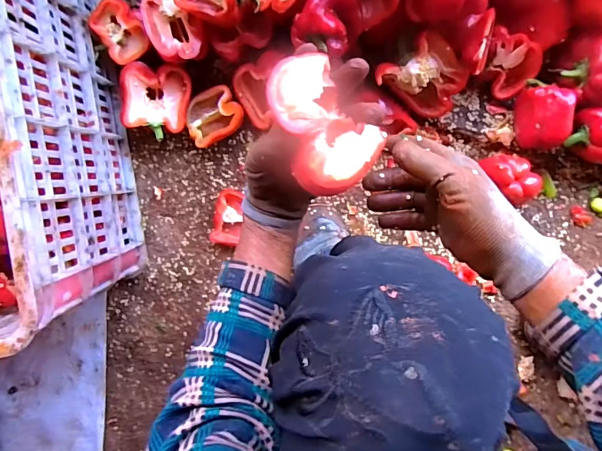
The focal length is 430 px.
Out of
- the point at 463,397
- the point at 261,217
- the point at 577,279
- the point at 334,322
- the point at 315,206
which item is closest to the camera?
the point at 463,397

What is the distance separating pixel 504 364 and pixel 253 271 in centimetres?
25.4

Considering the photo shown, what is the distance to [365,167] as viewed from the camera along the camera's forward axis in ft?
1.138

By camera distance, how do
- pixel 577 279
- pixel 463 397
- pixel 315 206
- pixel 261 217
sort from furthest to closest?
pixel 315 206 > pixel 261 217 > pixel 577 279 > pixel 463 397

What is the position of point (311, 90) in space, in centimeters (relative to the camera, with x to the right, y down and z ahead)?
(0.8, -11.0, 33.9)

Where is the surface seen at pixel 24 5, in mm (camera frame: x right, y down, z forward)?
(-293, -234, 436)

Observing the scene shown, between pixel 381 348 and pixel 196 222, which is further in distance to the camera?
pixel 196 222

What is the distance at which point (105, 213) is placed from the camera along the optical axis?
0.563 m

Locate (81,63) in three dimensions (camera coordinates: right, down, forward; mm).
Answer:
(-283, -211, 538)

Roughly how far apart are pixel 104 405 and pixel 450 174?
2.134 ft

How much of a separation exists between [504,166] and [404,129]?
0.476 feet

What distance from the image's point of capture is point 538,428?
46.1cm

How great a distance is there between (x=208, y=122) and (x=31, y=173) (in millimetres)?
273

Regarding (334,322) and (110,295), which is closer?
(334,322)

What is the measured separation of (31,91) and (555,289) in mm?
508

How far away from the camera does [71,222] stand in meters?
0.483

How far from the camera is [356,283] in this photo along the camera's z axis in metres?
0.212

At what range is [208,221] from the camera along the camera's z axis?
666 mm

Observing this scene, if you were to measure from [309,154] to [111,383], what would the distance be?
0.564 m

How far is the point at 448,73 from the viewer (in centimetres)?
55.8

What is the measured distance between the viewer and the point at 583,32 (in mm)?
556

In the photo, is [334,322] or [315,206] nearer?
[334,322]

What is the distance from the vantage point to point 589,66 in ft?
1.822
